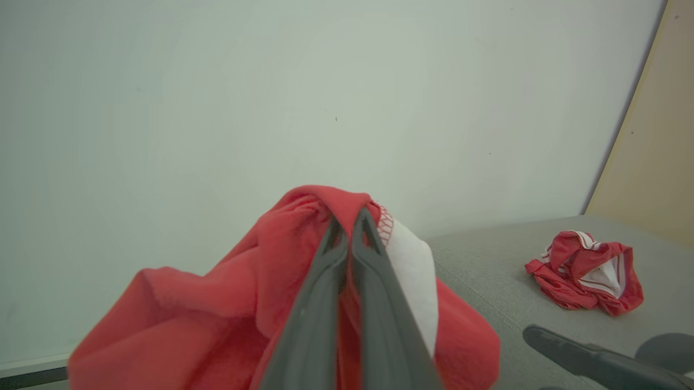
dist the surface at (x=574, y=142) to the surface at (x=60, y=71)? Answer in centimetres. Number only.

148.9

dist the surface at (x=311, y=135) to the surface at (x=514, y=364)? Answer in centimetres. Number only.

57.8

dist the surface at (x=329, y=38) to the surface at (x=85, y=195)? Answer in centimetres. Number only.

54.8

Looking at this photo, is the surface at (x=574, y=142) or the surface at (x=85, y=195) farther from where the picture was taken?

surface at (x=574, y=142)

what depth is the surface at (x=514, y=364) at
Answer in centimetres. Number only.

41.7

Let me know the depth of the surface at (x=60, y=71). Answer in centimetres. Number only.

38.0

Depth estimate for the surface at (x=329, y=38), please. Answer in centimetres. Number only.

52.3

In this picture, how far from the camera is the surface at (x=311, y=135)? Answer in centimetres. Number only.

58.6

